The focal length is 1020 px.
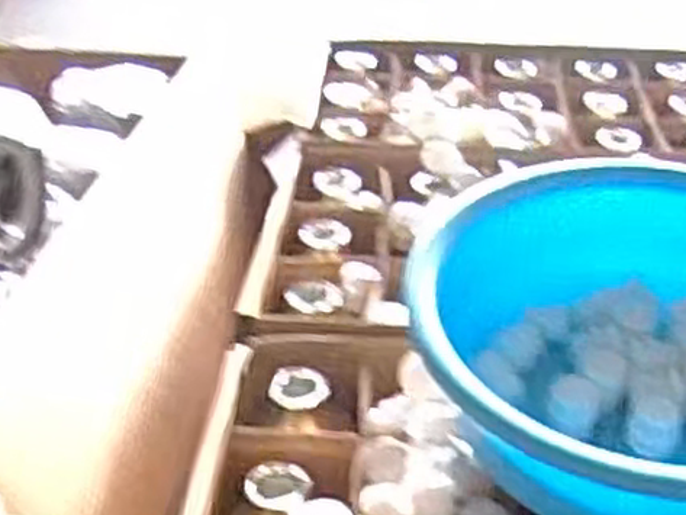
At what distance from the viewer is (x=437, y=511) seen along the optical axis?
0.735 metres

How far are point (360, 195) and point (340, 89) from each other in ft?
0.874

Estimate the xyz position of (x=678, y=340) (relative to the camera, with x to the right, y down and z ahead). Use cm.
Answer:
(28.4, 7.0, 84.2)

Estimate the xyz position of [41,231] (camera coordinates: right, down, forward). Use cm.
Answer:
(-28.4, -2.4, 99.6)

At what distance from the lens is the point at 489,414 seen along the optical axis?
72.0 cm

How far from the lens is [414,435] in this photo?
81.4 cm

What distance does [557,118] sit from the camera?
1.311m

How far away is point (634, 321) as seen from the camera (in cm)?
87.2

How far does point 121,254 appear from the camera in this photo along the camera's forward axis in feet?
3.371

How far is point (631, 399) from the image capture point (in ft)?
2.616

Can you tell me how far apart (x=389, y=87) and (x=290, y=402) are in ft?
2.147

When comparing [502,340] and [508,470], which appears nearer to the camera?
[508,470]

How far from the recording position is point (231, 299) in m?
0.982

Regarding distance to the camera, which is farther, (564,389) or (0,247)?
(0,247)

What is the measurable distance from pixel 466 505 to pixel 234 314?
32.2cm

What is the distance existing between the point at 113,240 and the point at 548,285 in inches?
16.92

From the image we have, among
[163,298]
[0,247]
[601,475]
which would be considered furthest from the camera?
[163,298]

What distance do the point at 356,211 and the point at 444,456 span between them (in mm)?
429

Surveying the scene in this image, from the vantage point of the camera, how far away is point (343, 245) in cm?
109.4

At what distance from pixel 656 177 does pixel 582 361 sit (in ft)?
0.599

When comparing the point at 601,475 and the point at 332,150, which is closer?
the point at 601,475

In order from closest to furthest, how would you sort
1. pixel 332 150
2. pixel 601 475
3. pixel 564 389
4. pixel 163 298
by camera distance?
pixel 601 475 → pixel 564 389 → pixel 163 298 → pixel 332 150

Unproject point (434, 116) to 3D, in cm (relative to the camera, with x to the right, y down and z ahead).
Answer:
(11.9, -18.3, 132.5)
